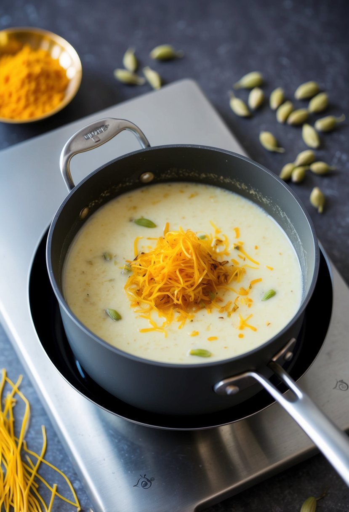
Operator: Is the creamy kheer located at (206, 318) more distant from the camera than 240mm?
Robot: yes
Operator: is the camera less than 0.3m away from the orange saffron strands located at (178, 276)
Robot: no
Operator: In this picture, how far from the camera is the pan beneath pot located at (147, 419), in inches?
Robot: 23.5
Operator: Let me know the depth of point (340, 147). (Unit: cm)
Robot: 82.4
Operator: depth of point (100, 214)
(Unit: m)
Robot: 0.663
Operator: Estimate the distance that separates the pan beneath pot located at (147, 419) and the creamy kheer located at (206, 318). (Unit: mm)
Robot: 79
